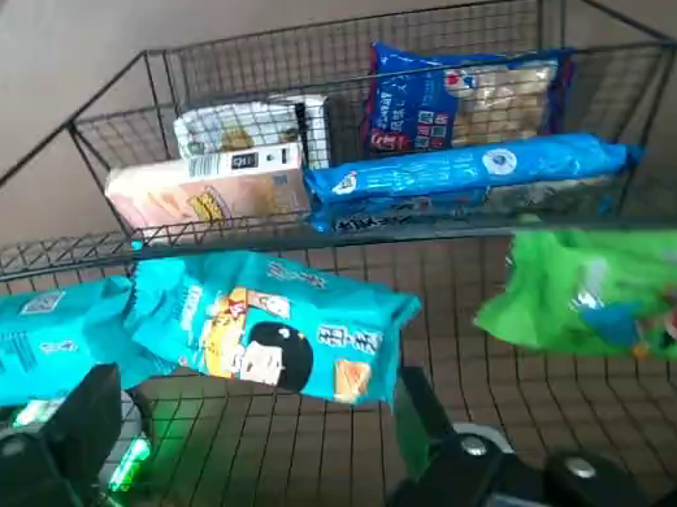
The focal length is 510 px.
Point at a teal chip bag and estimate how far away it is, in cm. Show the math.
Position in the image: (233, 315)
Edges: (136, 293), (398, 349)
Size in the image = sqrt((398 - 136)^2 + (349 - 293)^2) = 268 px
True size: about 11.4 cm
Distance from the camera = focal length * true size / size in the image = 510 * 11.4 / 268 = 21.7 cm
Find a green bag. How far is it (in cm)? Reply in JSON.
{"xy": [589, 293], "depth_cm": 17.5}
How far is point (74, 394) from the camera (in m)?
0.119
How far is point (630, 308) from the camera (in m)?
0.174
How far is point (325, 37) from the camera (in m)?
0.530
